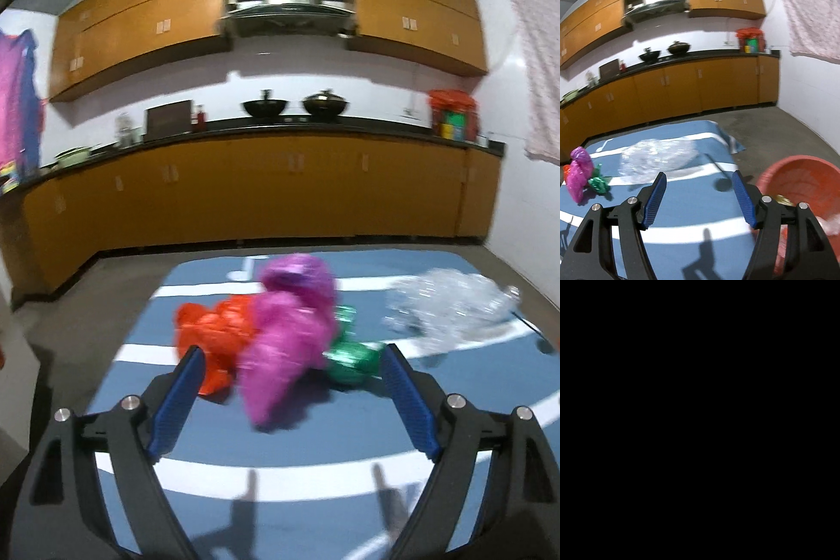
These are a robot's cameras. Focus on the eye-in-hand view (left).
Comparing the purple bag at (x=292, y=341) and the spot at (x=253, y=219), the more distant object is the spot at (x=253, y=219).
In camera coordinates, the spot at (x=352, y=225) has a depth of 1.615 meters.
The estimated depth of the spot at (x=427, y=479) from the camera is 0.130 meters.
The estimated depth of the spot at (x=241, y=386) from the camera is 0.182 meters.
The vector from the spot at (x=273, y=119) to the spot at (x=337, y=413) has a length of 1.752 meters.
